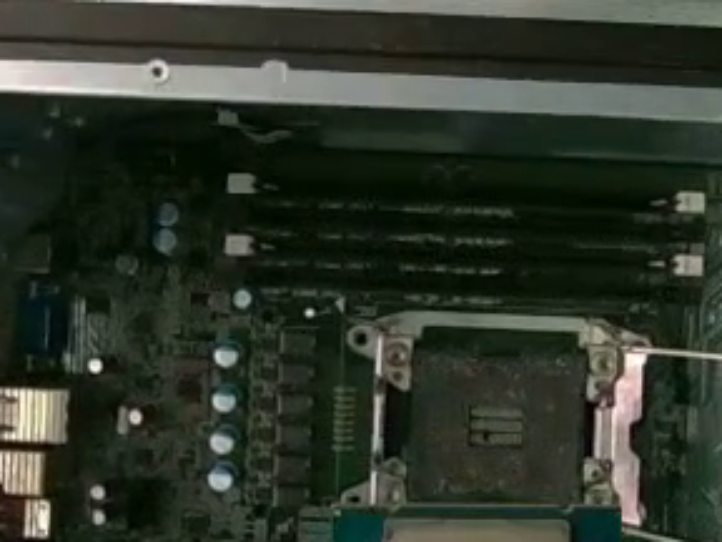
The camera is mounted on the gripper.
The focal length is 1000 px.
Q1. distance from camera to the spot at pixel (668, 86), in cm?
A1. The camera is 18.9 cm from the spot at pixel (668, 86).

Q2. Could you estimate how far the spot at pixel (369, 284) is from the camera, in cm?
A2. The depth is 34.0 cm.

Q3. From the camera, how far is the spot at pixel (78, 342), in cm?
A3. It's 34.5 cm away.

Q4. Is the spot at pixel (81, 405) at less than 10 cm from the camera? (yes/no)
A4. no

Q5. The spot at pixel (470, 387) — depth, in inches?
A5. It's about 13.3 in away.

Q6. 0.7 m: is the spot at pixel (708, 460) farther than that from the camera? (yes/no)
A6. no

